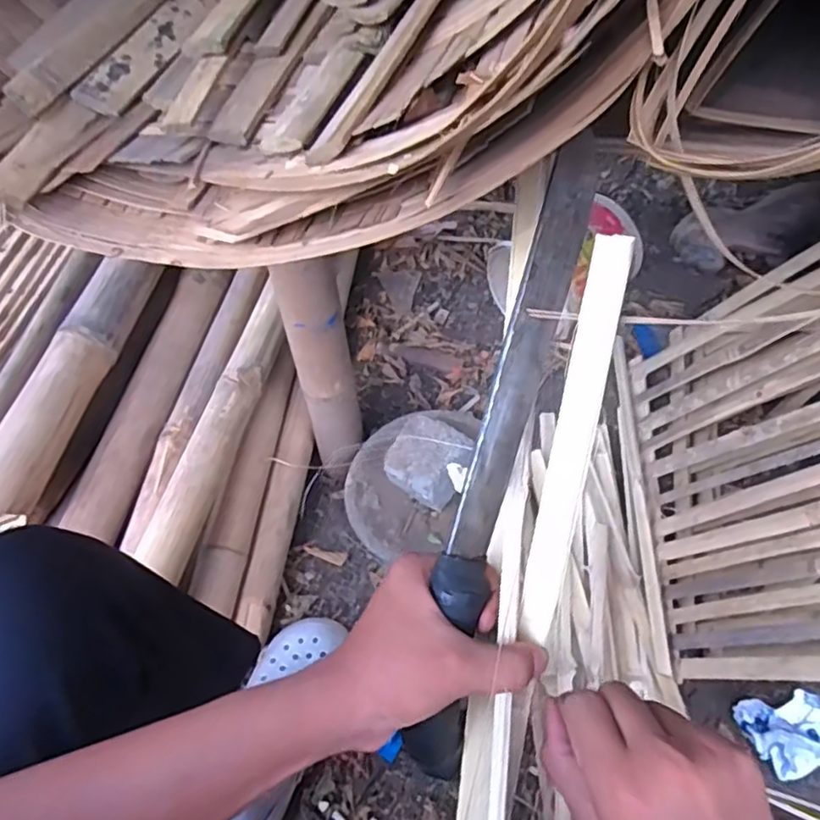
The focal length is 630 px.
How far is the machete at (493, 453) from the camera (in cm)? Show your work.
Opposite edges: (575, 137), (423, 769)
True size ≈ 37.2 cm
Size in the image = √((575 − 423)² + (769 − 137)²) = 650 px
Depth = focal length × true size / size in the image = 630 × 37.2 / 650 = 36.1 cm
